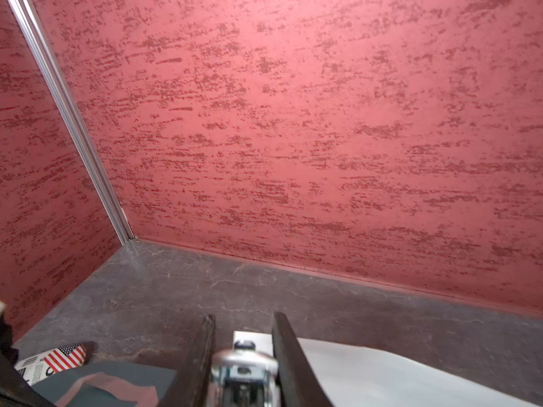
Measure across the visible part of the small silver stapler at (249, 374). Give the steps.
Actual size: about 1.9 cm
Edge pixels: (210, 374), (277, 374)
Size in the image = 277 - 210 = 67 px
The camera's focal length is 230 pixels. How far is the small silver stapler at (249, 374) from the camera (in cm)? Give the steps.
Distance from the camera = focal length * actual size / size in the image = 230 * 1.9 / 67 = 6.5 cm
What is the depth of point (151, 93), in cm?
51.2
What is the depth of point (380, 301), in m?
0.475
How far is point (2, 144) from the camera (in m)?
0.518
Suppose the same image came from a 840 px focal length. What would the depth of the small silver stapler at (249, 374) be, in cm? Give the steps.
Distance from the camera = focal length * actual size / size in the image = 840 * 1.9 / 67 = 23.8 cm
